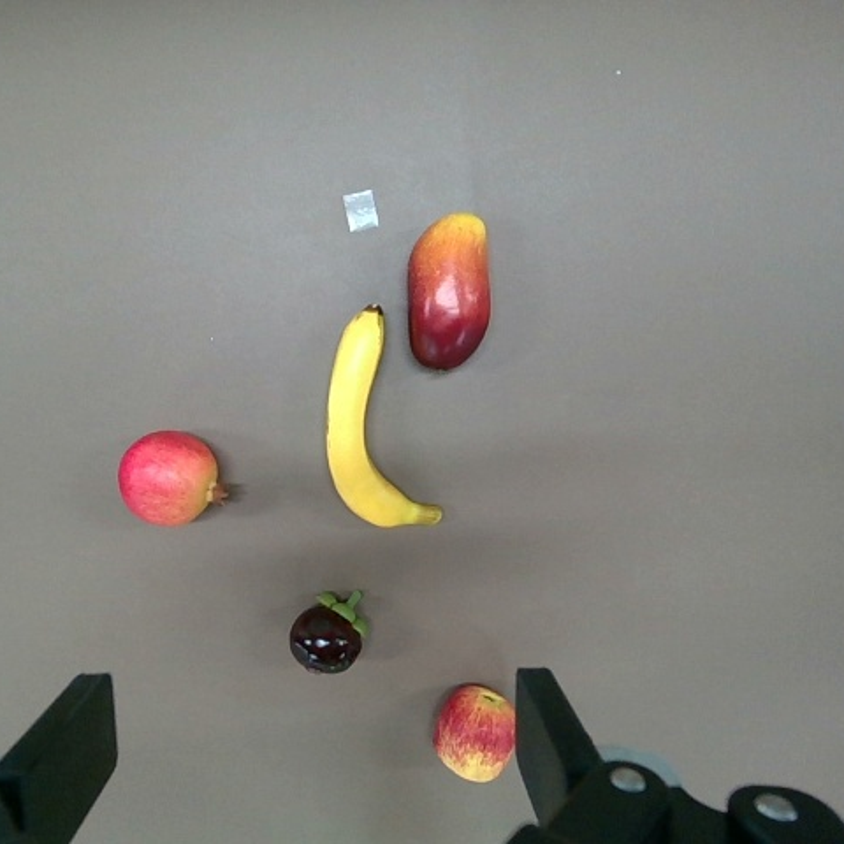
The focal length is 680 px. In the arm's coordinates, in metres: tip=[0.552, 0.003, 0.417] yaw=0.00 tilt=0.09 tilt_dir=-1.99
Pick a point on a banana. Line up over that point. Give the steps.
Banana: at (366, 491)
Going straight down, the gripper lands at: (369, 417)
Gap right in the image ≈ -0.002 m
Gap up in the image ≈ -0.055 m
Image right, in the arm's axes = (cos(yaw), sin(yaw)) = (cos(0.00), sin(0.00)) = (1.000, 0.000)
Image up, in the arm's axes = (-sin(yaw), cos(yaw)) = (0.000, 1.000)
Move = gap right * image right + gap up * image up = -0.002 * (1.000, 0.000) + (-0.055) * (0.000, 1.000) = (-0.002, -0.055) m
New position = tip + move = (0.552, 0.003) + (-0.002, -0.055) = (0.550, -0.052) m
Distance to move = sqrt((-0.002)^2 + (-0.055)^2) = 0.055 m
Lined up already (within 0.02 m)? 0.055 >= 0.02, so no
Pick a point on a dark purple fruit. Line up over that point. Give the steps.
Dark purple fruit: at (327, 633)
Going straight down, the gripper lands at: (369, 417)
Gap right in the image ≈ -0.035 m
Gap up in the image ≈ -0.172 m
Image right, in the arm's axes = (cos(yaw), sin(yaw)) = (cos(0.00), sin(0.00)) = (1.000, 0.000)
Image up, in the arm's axes = (-sin(yaw), cos(yaw)) = (0.000, 1.000)
Move = gap right * image right + gap up * image up = -0.035 * (1.000, 0.000) + (-0.172) * (0.000, 1.000) = (-0.035, -0.172) m
New position = tip + move = (0.552, 0.003) + (-0.035, -0.172) = (0.517, -0.169) m
Distance to move = sqrt((-0.035)^2 + (-0.172)^2) = 0.176 m
Lined up already (within 0.02 m)? 0.176 >= 0.02, so no
